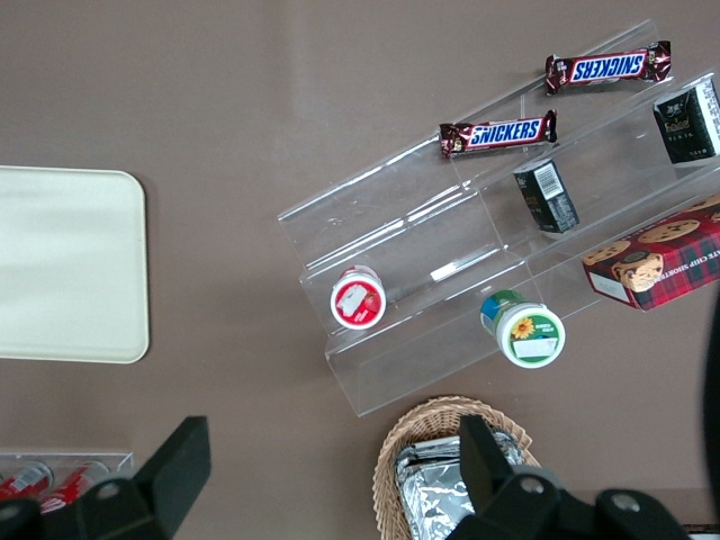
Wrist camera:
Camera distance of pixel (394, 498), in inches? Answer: 24 inches from the camera.
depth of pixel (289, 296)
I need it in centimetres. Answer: 59 centimetres.
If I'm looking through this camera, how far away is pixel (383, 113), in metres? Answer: I'd say 0.55 metres.
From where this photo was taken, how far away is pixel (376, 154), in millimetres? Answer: Pixel (376, 154) sits about 554 millimetres away.
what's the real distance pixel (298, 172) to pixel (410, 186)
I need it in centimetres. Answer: Looks like 14 centimetres.
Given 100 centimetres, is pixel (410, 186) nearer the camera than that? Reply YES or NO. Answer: YES
